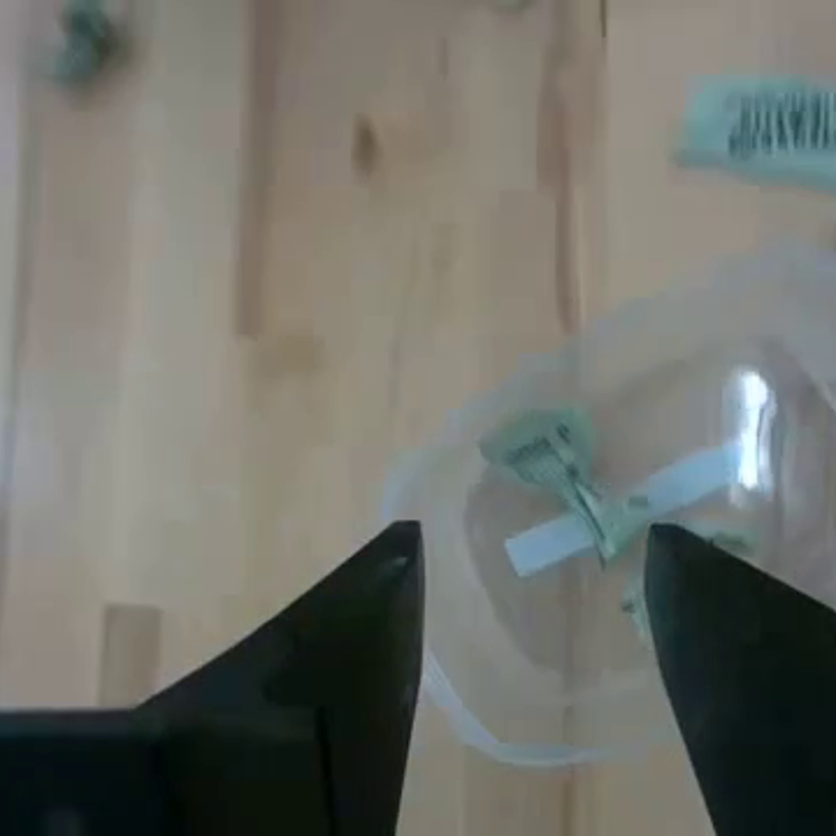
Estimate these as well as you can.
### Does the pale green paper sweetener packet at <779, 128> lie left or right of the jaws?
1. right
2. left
1.

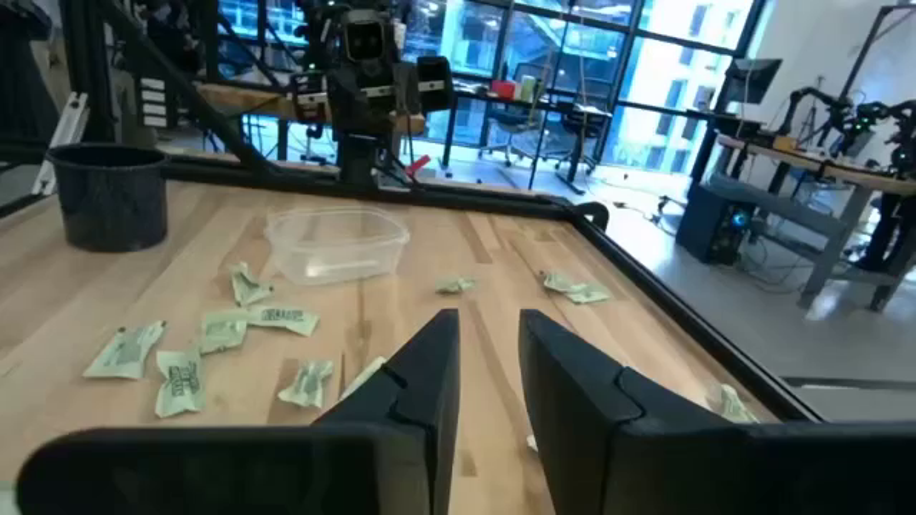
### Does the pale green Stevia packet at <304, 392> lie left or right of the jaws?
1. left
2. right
1.

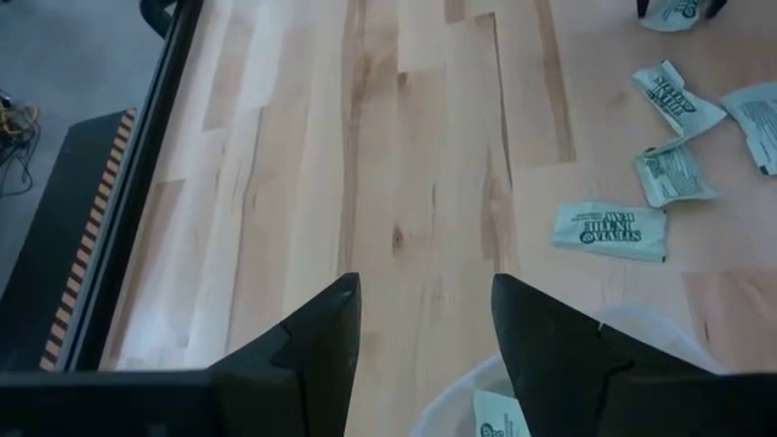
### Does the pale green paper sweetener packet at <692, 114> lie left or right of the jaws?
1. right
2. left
1.

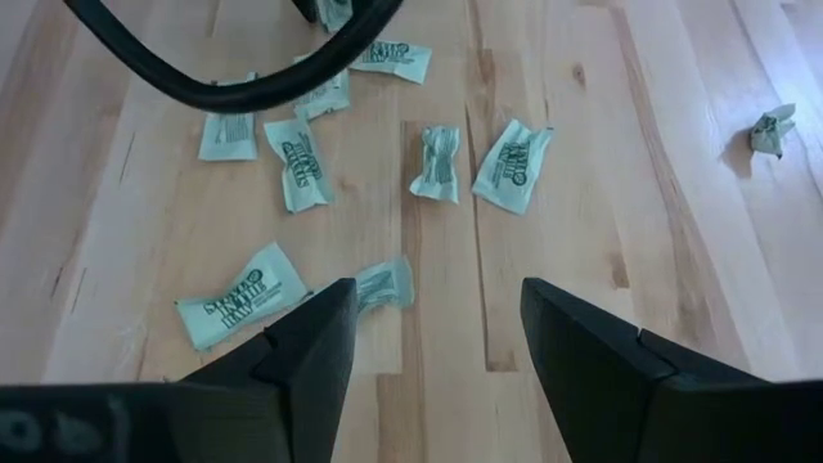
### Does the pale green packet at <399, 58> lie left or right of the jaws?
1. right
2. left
2.

